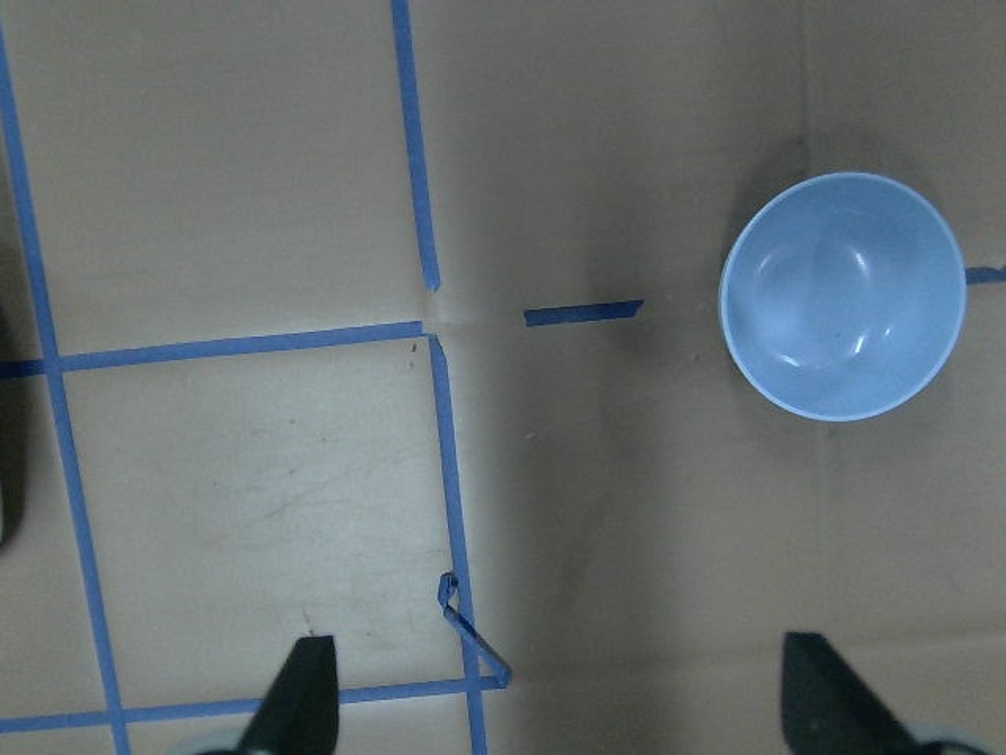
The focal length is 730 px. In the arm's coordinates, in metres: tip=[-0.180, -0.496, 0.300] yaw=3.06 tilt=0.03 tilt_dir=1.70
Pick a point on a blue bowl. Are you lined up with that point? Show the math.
Blue bowl: pixel (843, 290)
Going straight down, the gripper lands at: (523, 405)
Error right in the image ≈ 0.195 m
Error up in the image ≈ 0.071 m
Image right, in the arm's axes = (cos(yaw), sin(yaw)) = (cos(3.06), sin(3.06)) = (-0.997, 0.082)
Image up, in the arm's axes = (-sin(yaw), cos(yaw)) = (-0.082, -0.997)
Move = error right · image right + error up · image up = 0.195 · (-0.997, 0.082) + 0.071 · (-0.082, -0.997) = (-0.200, -0.055) m
New position = tip + move = (-0.180, -0.496) + (-0.200, -0.055) = (-0.380, -0.551) m
Distance to move = √((-0.200)² + (-0.055)²) = 0.207 m
Lined up (within 0.02 m)? 0.207 ≥ 0.02, so no
